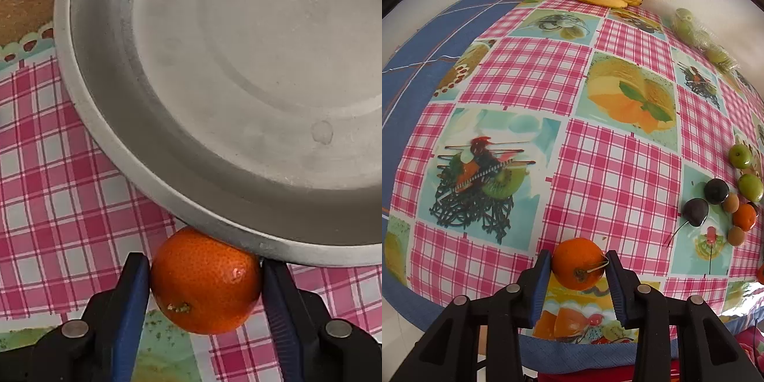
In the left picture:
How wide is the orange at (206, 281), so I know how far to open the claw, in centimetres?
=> Roughly 3.8 centimetres.
